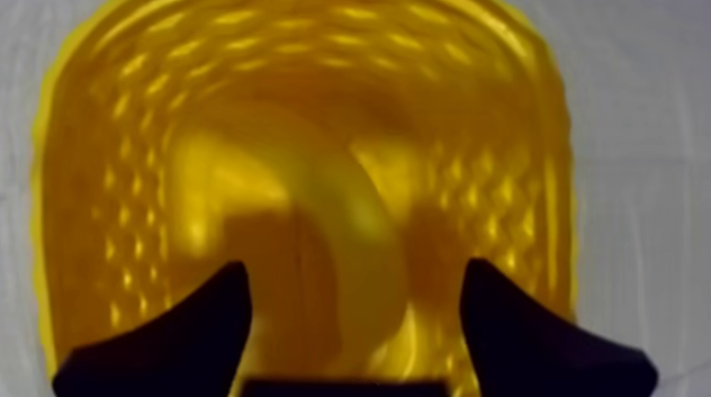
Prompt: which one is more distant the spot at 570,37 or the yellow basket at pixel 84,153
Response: The spot at 570,37.

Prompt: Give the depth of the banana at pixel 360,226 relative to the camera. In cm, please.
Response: 22.8cm.

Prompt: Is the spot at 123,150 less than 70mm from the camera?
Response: Nope.

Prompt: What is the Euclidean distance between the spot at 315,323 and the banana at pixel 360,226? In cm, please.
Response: 5.6cm.

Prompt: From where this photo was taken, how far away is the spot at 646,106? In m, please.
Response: 0.266m.

